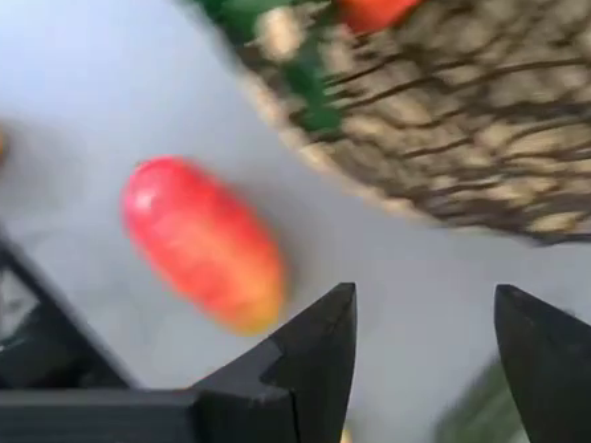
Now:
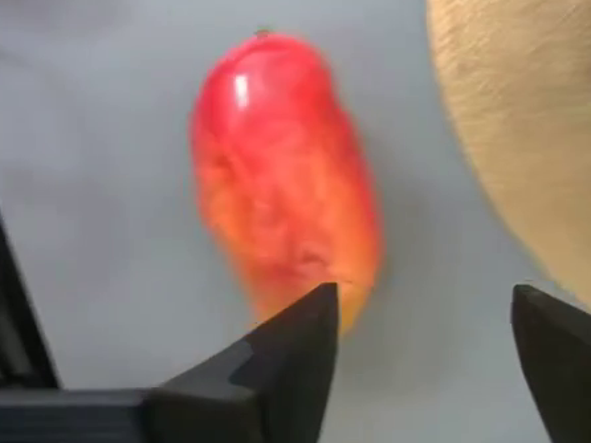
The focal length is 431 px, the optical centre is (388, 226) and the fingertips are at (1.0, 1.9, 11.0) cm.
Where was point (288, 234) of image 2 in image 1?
[212, 277]
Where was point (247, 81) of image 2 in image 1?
[145, 194]
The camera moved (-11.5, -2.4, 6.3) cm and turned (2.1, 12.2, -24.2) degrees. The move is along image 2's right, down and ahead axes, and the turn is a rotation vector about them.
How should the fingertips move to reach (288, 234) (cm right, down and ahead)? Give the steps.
Match in image 1: (212, 277)
Lens distortion: small
With the camera's turn undone = (212, 277) rotated by (-2.1, -12.2, 24.2) degrees = (85, 193)
Shift in x = 85 - 288 = -203 px
Pixels from centre = 85 - 388 = -303 px
Depth = (focal length · move right - pixels from centre · move ahead) / shift = (431 · (-11.5) - (-303) · 6.3) / (-203) = (-4956.5 - (-1908.9)) / (-203) = -3047.6 / (-203) = 15.0 cm
Right of the camera = (x - centre x) · depth / focal length = (288 - 388) · 15.0 / 431 = -3.5 cm
Down from the camera = (y - centre y) · depth / focal length = (234 - 226) · 15.0 / 431 = 0.3 cm
From the fingertips = (right, down, depth) - fingertips = (-3.5, 0.3, 15.0) - (1.0, 1.9, 11.0) = (-4.5, -1.6, 4.0) cm
Between the fingers? no
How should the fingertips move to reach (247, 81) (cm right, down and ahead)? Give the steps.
Match in image 1: (145, 194)
Lens distortion: small
With the camera's turn undone = (145, 194) rotated by (-2.1, -12.2, 24.2) degrees = (49, 74)
Shift in x = 49 - 247 = -198 px
Pixels from centre = 49 - 388 = -339 px
Depth = (focal length · move right - pixels from centre · move ahead) / shift = (431 · (-11.5) - (-339) · 6.3) / (-198) = (-4956.5 - (-2135.7)) / (-198) = -2820.8 / (-198) = 14.2 cm
Right of the camera = (x - centre x) · depth / focal length = (247 - 388) · 14.2 / 431 = -4.6 cm
Down from the camera = (y - centre y) · depth / focal length = (81 - 226) · 14.2 / 431 = -4.8 cm
From the fingertips = (right, down, depth) - fingertips = (-4.6, -4.8, 14.2) - (1.0, 1.9, 11.0) = (-5.6, -6.7, 3.2) cm
Between the fingers? no
